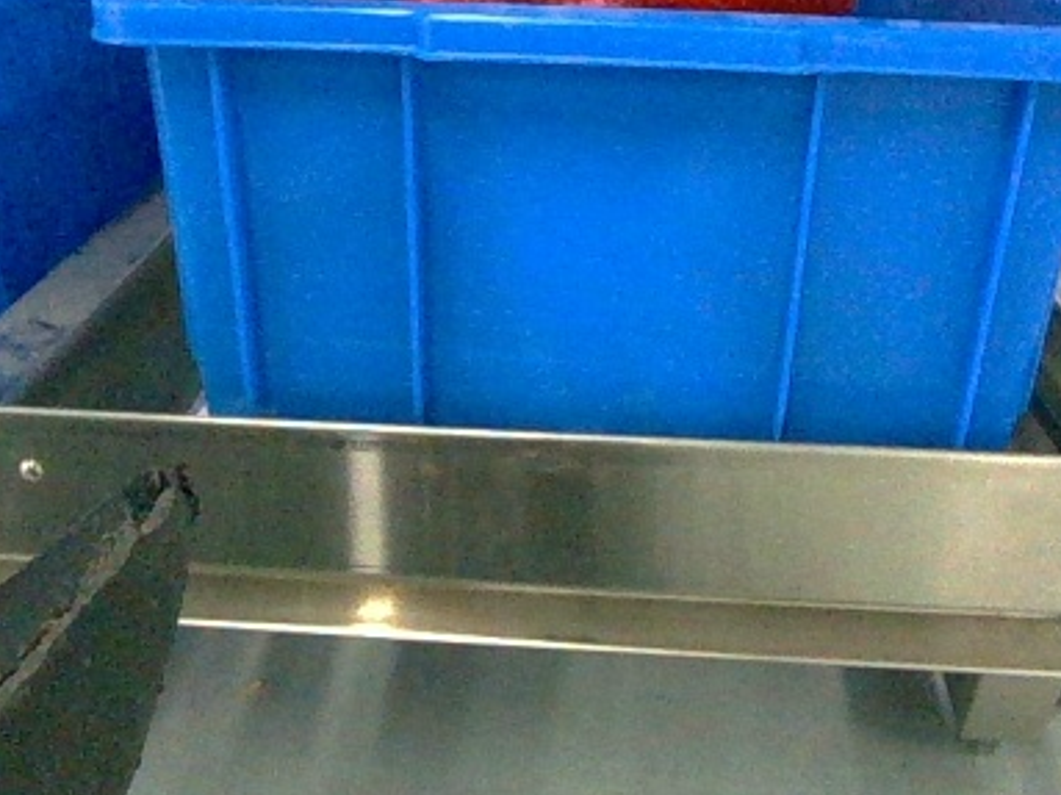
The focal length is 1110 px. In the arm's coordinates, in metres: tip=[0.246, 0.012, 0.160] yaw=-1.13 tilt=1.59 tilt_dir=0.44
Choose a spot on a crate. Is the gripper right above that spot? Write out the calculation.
Crate: at (624, 173)
Spot straight below the gripper: below the image
Offset right in the image ≈ 0.021 m
Offset up in the image ≈ 0.268 m
Image right, in the arm's axes = (cos(yaw), sin(yaw)) = (cos(-1.13), sin(-1.13)) = (0.427, -0.904)
Image up, in the arm's axes = (-sin(yaw), cos(yaw)) = (0.904, 0.427)
Move = offset right × image right + offset up × image up = 0.021 × (0.427, -0.904) + 0.268 × (0.904, 0.427) = (0.251, 0.095) m
New position = tip + move = (0.246, 0.012) + (0.251, 0.095) = (0.497, 0.107) m
Length of the move = √(0.251² + 0.095²) = 0.268 m
Lined up (within 0.02 m)? 0.268 ≥ 0.02, so no
